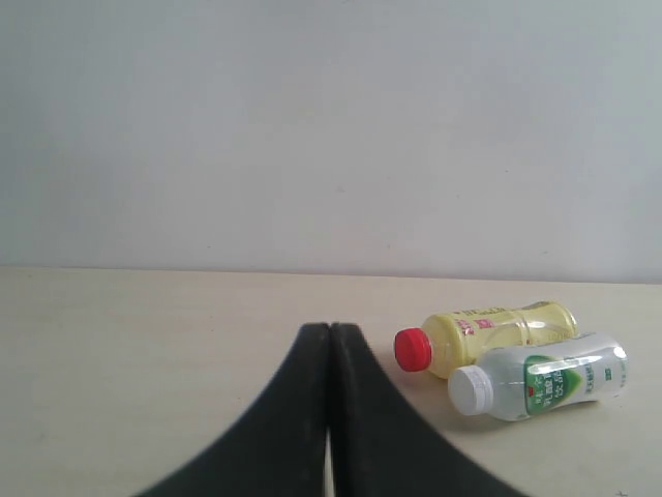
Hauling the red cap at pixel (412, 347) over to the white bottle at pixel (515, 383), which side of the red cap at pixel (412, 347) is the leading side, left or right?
right
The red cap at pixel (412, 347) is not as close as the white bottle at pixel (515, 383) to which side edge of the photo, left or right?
right
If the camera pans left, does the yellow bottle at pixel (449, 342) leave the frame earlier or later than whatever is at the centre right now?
earlier
